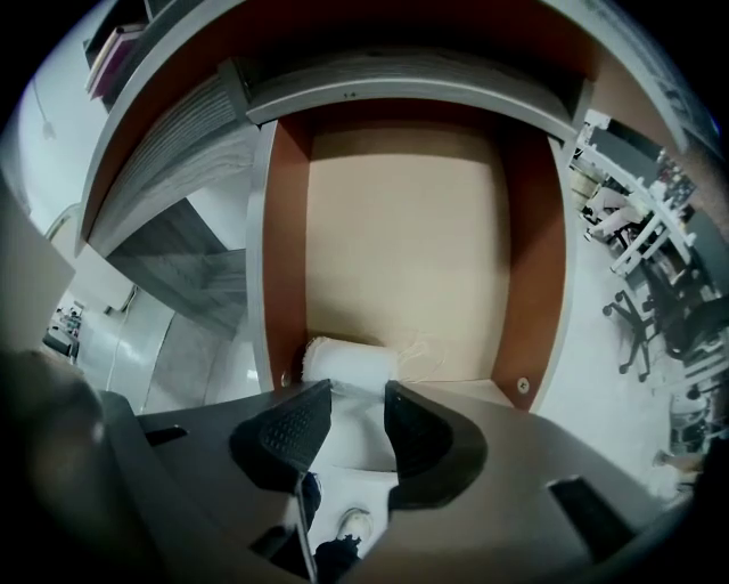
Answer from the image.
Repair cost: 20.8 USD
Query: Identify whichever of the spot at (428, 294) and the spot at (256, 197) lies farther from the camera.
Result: Looks like the spot at (428, 294).
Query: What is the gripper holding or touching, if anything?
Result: The gripper's jaws appear to be gripping a white, cloth-like item.
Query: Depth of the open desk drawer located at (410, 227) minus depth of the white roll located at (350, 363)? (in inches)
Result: The open desk drawer located at (410, 227) is 0.8 inches farther back.
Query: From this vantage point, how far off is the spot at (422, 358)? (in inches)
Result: Close to 5.1 inches.
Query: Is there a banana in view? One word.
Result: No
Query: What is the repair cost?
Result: 20.8 USD
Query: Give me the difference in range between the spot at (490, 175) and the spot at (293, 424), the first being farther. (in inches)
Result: Something like 1.6 inches.
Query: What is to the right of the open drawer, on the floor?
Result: A black office chair with a wheeled base is on the floor to the right of the drawer.
